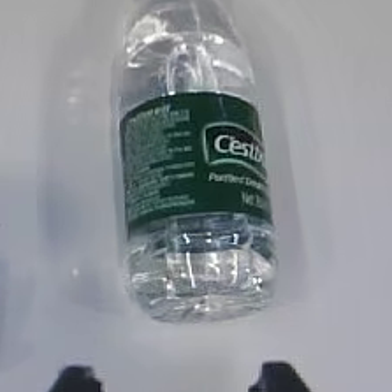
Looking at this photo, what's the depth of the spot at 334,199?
The camera is 15.6 in from the spot at 334,199.
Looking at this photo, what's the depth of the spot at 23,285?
The camera is 14.6 in from the spot at 23,285.
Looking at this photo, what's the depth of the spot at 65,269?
The camera is 14.8 in from the spot at 65,269.
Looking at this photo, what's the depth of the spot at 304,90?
The camera is 16.5 in from the spot at 304,90.
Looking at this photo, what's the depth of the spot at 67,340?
The camera is 14.3 in from the spot at 67,340.
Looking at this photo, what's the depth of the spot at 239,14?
The camera is 17.1 in from the spot at 239,14.
